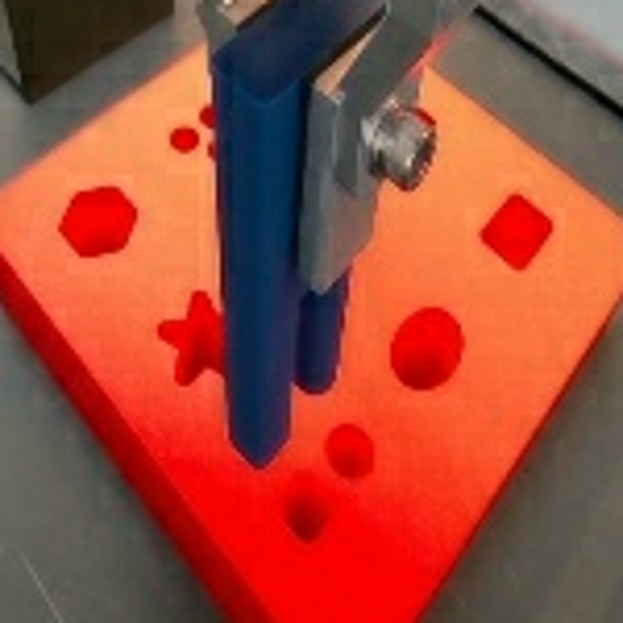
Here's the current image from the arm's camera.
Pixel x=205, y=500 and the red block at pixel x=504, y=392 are 127 millimeters apart.
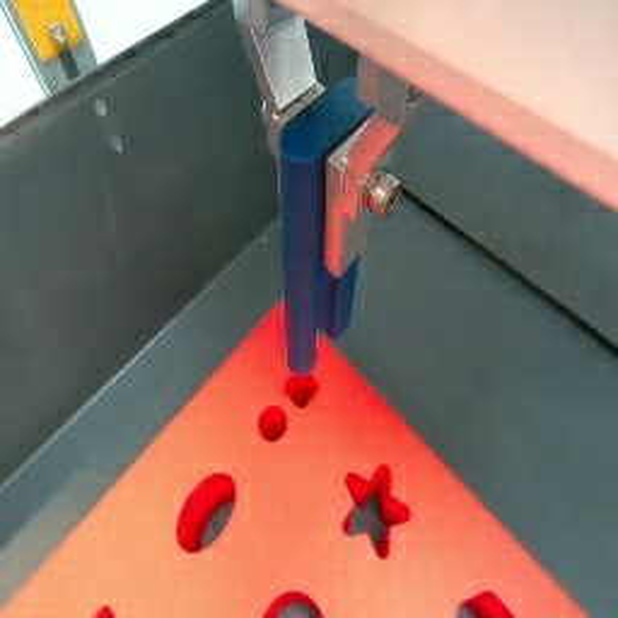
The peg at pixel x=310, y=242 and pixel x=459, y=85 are 72 millimeters apart.
